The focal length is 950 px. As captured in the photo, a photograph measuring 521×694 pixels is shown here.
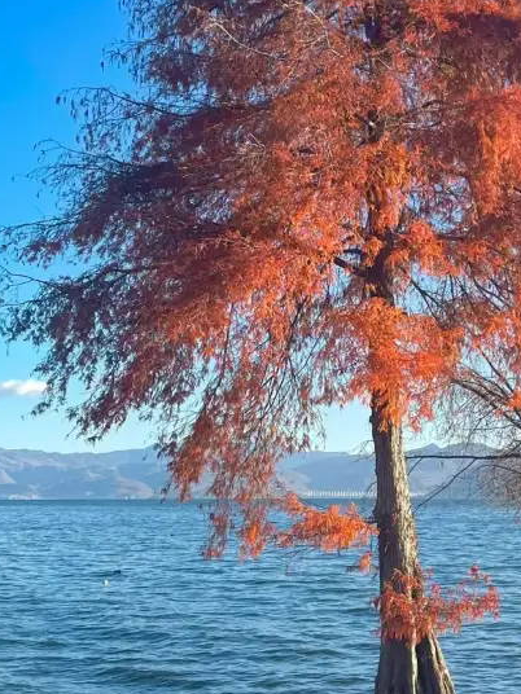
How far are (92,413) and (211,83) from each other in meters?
5.40

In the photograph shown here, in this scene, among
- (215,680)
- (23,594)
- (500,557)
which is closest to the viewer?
(215,680)

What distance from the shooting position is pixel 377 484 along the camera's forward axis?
15377mm

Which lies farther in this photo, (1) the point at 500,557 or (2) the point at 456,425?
(1) the point at 500,557

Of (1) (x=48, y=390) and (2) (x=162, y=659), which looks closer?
(1) (x=48, y=390)

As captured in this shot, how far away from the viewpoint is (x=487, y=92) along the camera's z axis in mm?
13597

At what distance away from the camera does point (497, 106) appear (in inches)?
505

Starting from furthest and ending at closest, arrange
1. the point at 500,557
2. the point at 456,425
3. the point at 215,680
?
the point at 500,557, the point at 215,680, the point at 456,425

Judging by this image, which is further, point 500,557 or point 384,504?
point 500,557

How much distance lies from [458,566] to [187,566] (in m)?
18.6

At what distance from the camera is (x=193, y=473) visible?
13876 mm

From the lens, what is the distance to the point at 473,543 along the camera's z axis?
80316 millimetres

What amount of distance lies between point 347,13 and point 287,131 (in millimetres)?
3356

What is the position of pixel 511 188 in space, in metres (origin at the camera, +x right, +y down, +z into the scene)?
(3.70, -2.34, 13.76)

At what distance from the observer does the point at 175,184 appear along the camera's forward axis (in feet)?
48.4

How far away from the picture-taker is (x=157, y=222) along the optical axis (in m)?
14.1

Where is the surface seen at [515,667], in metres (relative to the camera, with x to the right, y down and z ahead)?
(7.52, 9.42, 28.61)

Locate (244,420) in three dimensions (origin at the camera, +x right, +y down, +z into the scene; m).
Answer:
(-0.23, 1.05, 13.87)

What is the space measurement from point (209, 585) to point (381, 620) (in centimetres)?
3896

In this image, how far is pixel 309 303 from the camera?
14.5 m

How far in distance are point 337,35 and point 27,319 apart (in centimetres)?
640

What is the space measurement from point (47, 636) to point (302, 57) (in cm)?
2972

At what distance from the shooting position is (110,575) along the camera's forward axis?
197ft
